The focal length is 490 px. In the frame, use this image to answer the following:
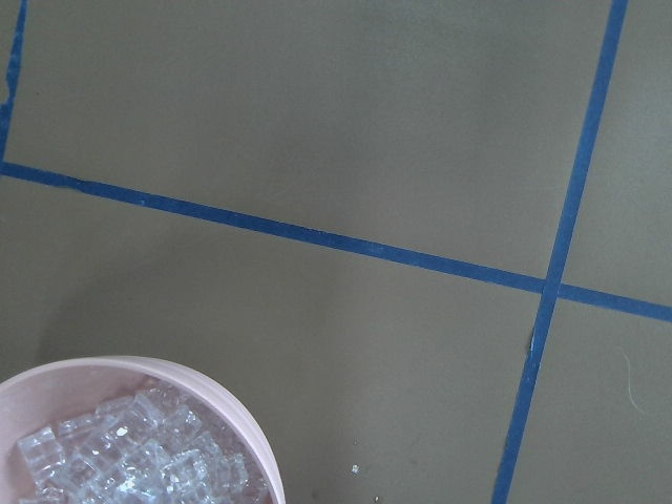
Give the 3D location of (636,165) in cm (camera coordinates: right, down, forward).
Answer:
(20.1, -5.7, 32.5)

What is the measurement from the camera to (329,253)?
339mm

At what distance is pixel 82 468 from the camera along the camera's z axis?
0.304m

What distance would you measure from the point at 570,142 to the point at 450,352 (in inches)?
6.45

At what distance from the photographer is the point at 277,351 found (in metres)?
0.344

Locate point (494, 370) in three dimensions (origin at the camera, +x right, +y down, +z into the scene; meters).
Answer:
(0.108, 0.083, 0.335)

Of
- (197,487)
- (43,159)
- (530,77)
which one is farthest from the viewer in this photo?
(43,159)

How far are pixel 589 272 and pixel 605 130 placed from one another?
0.314 ft

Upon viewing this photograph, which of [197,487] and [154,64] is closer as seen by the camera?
[197,487]

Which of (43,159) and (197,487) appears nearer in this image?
(197,487)

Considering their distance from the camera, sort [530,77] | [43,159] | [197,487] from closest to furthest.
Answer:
[197,487] < [530,77] < [43,159]

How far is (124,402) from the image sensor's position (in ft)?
1.056

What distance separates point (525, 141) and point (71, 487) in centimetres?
37.0

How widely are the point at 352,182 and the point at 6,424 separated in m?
0.262

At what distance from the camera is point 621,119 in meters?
0.325

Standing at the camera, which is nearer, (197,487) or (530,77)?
(197,487)

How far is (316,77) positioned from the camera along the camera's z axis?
1.104ft

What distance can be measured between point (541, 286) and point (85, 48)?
0.361 m

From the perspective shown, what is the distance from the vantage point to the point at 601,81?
12.77 inches

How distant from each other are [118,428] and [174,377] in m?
0.096

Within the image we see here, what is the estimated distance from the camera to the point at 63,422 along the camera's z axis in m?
0.320

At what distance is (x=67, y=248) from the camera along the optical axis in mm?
351

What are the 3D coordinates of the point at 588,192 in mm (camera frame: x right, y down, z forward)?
(169, -39, 327)
